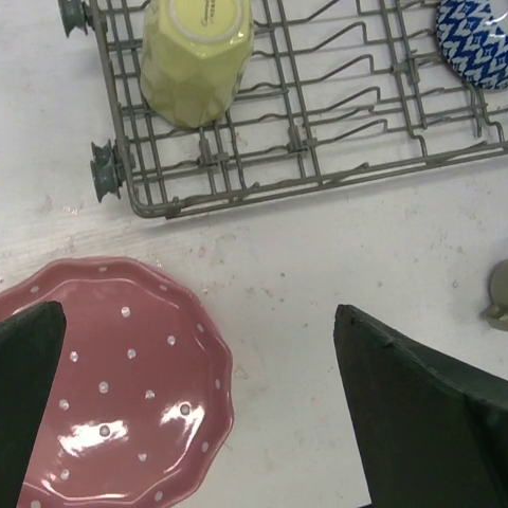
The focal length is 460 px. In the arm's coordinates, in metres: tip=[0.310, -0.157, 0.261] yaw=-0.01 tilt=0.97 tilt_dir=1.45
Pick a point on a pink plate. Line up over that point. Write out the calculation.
Pink plate: at (135, 420)
Going straight down, the gripper lands at: (164, 302)
Offset right in the picture ≈ -0.019 m
Offset up in the picture ≈ -0.088 m
Picture right, in the arm's axes = (cos(yaw), sin(yaw)) = (cos(-0.01), sin(-0.01)) = (1.000, -0.010)
Picture up, in the arm's axes = (-sin(yaw), cos(yaw)) = (0.010, 1.000)
Move = offset right · picture right + offset up · picture up = -0.019 · (1.000, -0.010) + (-0.088) · (0.010, 1.000) = (-0.020, -0.088) m
Target = tip + move = (0.310, -0.157) + (-0.020, -0.088) = (0.290, -0.245) m
Distance to move = √((-0.020)² + (-0.088)²) = 0.090 m
Lined up to begin with (within 0.02 m)? 0.090 ≥ 0.02, so no
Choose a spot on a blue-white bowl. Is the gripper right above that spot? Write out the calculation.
Blue-white bowl: at (497, 34)
Going straight down, the gripper lands at: (164, 302)
Offset right in the picture ≈ 0.290 m
Offset up in the picture ≈ 0.238 m
Picture right, in the arm's axes = (cos(yaw), sin(yaw)) = (cos(-0.01), sin(-0.01)) = (1.000, -0.010)
Picture up, in the arm's axes = (-sin(yaw), cos(yaw)) = (0.010, 1.000)
Move = offset right · picture right + offset up · picture up = 0.290 · (1.000, -0.010) + 0.238 · (0.010, 1.000) = (0.292, 0.235) m
Target = tip + move = (0.310, -0.157) + (0.292, 0.235) = (0.602, 0.078) m
Distance to move = √(0.292² + 0.235²) = 0.375 m
Lined up (within 0.02 m)? 0.375 ≥ 0.02, so no
